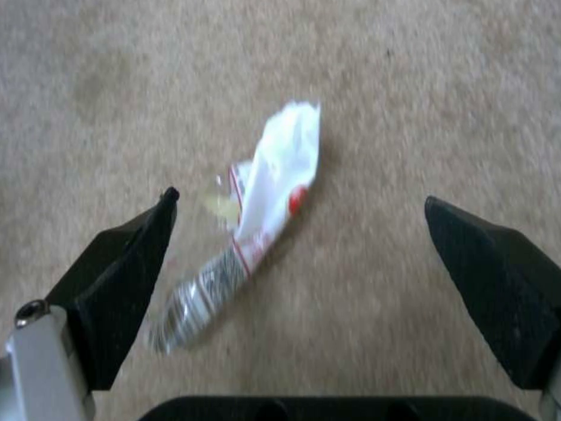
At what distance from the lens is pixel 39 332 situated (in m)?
0.065

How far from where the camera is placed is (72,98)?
0.241 meters

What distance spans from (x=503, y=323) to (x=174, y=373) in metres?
0.150

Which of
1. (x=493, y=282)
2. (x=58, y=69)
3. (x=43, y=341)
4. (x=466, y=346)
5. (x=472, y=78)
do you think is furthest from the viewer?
(x=58, y=69)

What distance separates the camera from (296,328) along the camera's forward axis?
158 millimetres

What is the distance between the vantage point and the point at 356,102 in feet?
0.651

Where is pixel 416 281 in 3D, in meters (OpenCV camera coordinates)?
(0.073, 0.029, 0.157)

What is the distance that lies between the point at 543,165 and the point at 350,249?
0.116 metres

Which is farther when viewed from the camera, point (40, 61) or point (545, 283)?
point (40, 61)

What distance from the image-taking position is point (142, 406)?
0.156m

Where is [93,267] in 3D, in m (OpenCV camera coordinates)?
(-0.053, 0.012, 0.082)

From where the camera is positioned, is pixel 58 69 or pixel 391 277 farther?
pixel 58 69

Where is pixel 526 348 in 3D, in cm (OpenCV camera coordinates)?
(6.2, 2.6, 7.3)

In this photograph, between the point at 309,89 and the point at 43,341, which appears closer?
the point at 43,341

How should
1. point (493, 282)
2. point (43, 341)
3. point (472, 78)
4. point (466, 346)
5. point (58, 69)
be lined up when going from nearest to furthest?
point (43, 341) → point (493, 282) → point (466, 346) → point (472, 78) → point (58, 69)

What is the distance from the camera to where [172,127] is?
21.6 centimetres

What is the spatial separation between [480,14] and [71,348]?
0.870 feet

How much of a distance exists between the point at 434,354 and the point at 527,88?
0.140 meters

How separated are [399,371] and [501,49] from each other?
0.563 ft

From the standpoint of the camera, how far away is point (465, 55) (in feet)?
0.643

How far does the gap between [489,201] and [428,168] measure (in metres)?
0.035

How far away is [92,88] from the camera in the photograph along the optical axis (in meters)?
0.242

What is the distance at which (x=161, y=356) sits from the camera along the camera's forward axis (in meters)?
0.164
